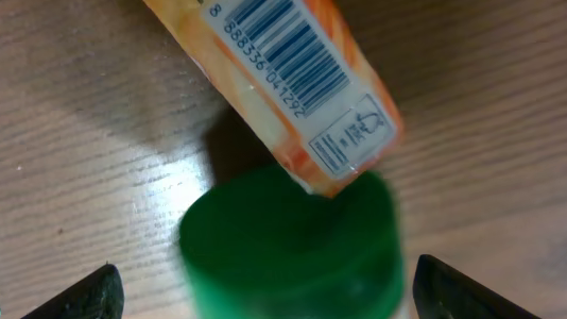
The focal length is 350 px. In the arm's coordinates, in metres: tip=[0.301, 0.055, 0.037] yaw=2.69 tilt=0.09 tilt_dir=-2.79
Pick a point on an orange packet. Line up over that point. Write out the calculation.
Orange packet: at (256, 23)
Where the gripper would land: (253, 207)
Offset right in the picture ≈ -0.002 m
Offset up in the picture ≈ 0.068 m
Picture right, in the arm's axes = (cos(yaw), sin(yaw)) = (cos(2.69), sin(2.69)) = (-0.900, 0.436)
Picture up, in the arm's axes = (-sin(yaw), cos(yaw)) = (-0.436, -0.900)
Move = offset right × picture right + offset up × picture up = -0.002 × (-0.900, 0.436) + 0.068 × (-0.436, -0.900) = (-0.028, -0.062) m
New position = tip + move = (0.301, 0.055) + (-0.028, -0.062) = (0.273, -0.007) m
Length of the move = √((-0.028)² + (-0.062)²) = 0.068 m
Already lined up (within 0.02 m)? 0.068 ≥ 0.02, so no
